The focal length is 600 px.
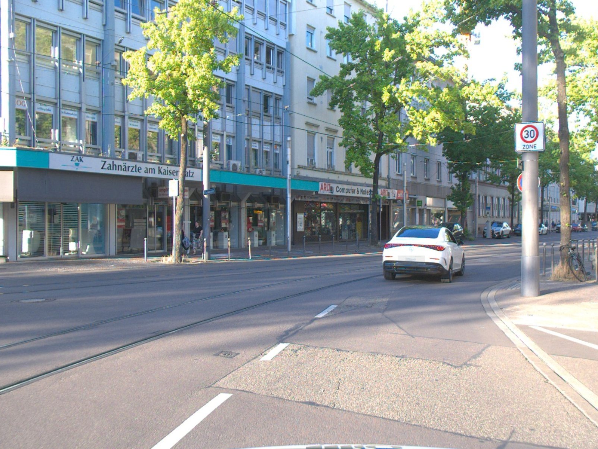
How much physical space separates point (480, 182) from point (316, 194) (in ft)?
134

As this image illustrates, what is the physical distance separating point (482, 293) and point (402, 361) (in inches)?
292

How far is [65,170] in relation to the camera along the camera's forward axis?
22.8 metres

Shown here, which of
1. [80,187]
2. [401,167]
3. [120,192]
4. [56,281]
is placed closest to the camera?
[56,281]

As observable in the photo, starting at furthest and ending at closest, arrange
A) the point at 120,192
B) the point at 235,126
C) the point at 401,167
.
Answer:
the point at 401,167 → the point at 235,126 → the point at 120,192

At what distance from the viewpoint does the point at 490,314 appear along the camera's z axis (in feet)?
34.3

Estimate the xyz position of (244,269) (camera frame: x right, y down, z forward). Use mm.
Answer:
(-1822, 1458, 20413)

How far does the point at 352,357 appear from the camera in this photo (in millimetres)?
6974

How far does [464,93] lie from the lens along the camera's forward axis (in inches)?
1475

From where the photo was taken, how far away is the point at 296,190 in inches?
1525

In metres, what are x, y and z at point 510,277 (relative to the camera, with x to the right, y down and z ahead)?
(6.27, 1.49, 17.65)

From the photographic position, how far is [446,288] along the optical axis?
14.5 meters

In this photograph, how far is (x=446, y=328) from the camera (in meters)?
9.01

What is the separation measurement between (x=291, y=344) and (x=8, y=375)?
3.23 m

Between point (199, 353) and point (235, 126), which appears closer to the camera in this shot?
point (199, 353)

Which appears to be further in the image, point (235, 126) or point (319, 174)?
point (319, 174)

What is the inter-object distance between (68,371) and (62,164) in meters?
18.0

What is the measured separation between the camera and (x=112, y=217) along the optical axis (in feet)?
90.0

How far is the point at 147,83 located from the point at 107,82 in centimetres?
501

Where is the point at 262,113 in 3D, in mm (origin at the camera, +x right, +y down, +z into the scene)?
(-2239, -6518, 37374)

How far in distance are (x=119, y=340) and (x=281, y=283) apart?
773 cm

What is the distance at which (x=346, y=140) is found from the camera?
38963 millimetres

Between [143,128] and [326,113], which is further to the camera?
[326,113]
